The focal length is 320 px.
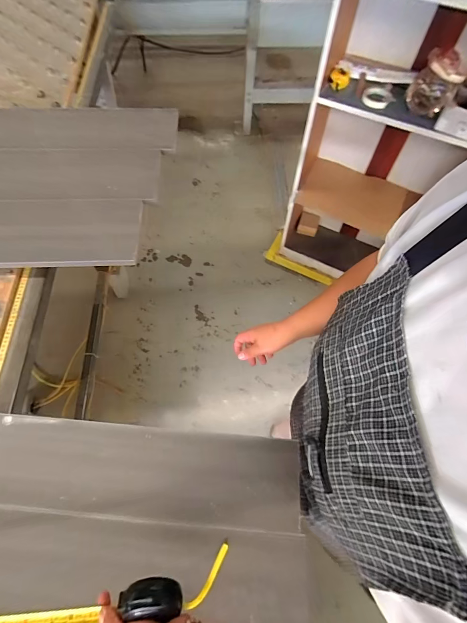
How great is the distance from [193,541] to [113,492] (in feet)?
0.491

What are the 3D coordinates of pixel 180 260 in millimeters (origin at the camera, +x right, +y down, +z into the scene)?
(-294, -279, 1760)

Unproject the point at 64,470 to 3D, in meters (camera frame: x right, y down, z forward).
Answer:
(-0.279, 0.261, 0.528)

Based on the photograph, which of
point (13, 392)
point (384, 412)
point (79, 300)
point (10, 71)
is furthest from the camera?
point (79, 300)

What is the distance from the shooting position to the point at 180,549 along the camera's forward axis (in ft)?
1.600

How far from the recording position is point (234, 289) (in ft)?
5.504

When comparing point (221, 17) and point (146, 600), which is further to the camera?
point (221, 17)

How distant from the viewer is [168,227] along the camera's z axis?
1.818 m

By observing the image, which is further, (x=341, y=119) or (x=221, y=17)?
(x=221, y=17)

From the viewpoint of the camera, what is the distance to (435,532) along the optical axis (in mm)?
211

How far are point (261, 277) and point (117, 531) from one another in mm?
1356

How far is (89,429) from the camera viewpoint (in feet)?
1.854

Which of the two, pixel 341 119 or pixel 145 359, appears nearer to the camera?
pixel 341 119

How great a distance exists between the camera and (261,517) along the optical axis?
0.513 meters

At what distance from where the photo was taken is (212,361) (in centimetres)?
149.7

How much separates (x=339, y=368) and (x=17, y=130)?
3.640 feet

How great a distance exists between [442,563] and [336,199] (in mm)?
1416

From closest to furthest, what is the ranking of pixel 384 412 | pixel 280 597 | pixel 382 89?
pixel 384 412
pixel 280 597
pixel 382 89

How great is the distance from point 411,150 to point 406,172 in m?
0.087

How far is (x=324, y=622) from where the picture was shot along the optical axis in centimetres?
110.3

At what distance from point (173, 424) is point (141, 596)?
1039mm

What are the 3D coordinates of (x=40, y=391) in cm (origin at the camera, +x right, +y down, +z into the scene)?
(-83.3, 34.7, 138.1)

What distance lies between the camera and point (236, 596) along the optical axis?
1.499 ft
